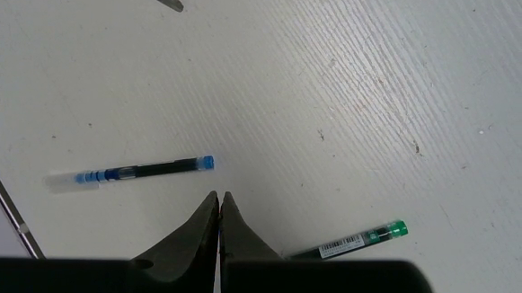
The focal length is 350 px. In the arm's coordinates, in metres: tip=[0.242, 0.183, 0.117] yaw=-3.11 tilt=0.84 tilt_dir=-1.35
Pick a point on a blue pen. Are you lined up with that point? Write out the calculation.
Blue pen: pixel (131, 174)
Spot straight below the gripper: (256, 175)
Error right in the image ~ -0.095 m
Error up in the image ~ -0.002 m
Image right, in the arm's axes = (cos(yaw), sin(yaw)) = (cos(-3.11), sin(-3.11)) = (-1.000, -0.032)
Image up, in the arm's axes = (-sin(yaw), cos(yaw)) = (0.032, -1.000)
Move = error right * image right + error up * image up = -0.095 * (-1.000, -0.032) + (-0.002) * (0.032, -1.000) = (0.095, 0.005) m
New position = tip + move = (0.242, 0.183) + (0.095, 0.005) = (0.337, 0.188) m
Length of the move = sqrt(0.095**2 + 0.005**2) = 0.095 m
Lined up (within 0.02 m)? 0.095 >= 0.02, so no
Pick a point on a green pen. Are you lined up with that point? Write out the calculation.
Green pen: pixel (362, 239)
Spot straight below the gripper: (256, 175)
Error right in the image ~ 0.073 m
Error up in the image ~ -0.040 m
Image right, in the arm's axes = (cos(yaw), sin(yaw)) = (cos(-3.11), sin(-3.11)) = (-1.000, -0.032)
Image up, in the arm's axes = (-sin(yaw), cos(yaw)) = (0.032, -1.000)
Move = error right * image right + error up * image up = 0.073 * (-1.000, -0.032) + (-0.040) * (0.032, -1.000) = (-0.074, 0.038) m
New position = tip + move = (0.242, 0.183) + (-0.074, 0.038) = (0.168, 0.221) m
Length of the move = sqrt((-0.074)**2 + 0.038**2) = 0.083 m
Lined up (within 0.02 m)? 0.083 >= 0.02, so no
